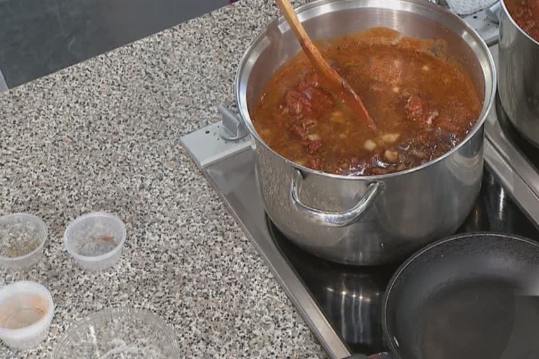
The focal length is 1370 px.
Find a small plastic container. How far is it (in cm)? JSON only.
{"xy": [95, 240], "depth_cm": 163.8}
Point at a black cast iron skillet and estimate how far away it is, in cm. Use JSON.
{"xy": [478, 305], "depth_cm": 151.8}
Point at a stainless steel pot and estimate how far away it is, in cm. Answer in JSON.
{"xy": [377, 197], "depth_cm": 146.7}
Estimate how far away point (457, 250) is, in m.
1.541
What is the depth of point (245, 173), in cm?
170.0
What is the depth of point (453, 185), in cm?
151.5
